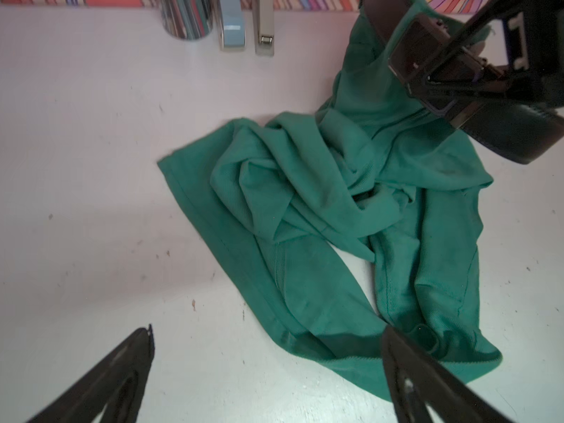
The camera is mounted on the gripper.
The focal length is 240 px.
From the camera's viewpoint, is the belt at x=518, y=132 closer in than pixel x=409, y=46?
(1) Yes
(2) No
1
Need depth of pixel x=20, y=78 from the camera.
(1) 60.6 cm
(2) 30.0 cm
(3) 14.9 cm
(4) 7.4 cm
2
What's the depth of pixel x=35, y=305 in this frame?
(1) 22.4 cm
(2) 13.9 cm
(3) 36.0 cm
1
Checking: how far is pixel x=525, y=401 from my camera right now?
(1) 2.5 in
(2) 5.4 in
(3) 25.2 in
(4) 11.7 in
4
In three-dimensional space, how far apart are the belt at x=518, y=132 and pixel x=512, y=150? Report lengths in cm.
1.3 cm
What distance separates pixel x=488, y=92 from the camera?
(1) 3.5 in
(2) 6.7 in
2
